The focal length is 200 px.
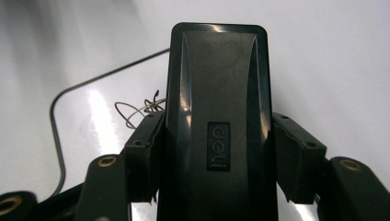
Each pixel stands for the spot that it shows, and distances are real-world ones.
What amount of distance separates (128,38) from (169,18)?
0.045 metres

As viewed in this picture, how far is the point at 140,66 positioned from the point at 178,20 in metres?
0.062

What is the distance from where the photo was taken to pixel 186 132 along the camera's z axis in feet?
0.254

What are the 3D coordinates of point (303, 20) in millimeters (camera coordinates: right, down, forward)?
(104, -86, 190)

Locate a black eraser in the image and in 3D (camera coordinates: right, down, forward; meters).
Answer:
(216, 114), at (0.009, 0.002, 0.079)

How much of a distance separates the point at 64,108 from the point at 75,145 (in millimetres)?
36

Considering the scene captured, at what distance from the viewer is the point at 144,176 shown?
0.209ft

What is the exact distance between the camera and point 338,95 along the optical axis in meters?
0.164

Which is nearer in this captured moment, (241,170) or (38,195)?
(241,170)

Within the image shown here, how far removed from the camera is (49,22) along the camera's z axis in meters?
0.204

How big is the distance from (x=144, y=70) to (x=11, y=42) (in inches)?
5.66

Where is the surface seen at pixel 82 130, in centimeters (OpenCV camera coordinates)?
(-9.1, 1.6, 16.2)

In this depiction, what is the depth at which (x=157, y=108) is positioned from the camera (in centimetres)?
16.4

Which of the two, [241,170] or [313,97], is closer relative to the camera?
[241,170]

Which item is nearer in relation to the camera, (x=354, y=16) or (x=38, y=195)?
(x=38, y=195)

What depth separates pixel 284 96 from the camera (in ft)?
0.546

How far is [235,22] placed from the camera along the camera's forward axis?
193 millimetres

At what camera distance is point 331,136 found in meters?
0.154
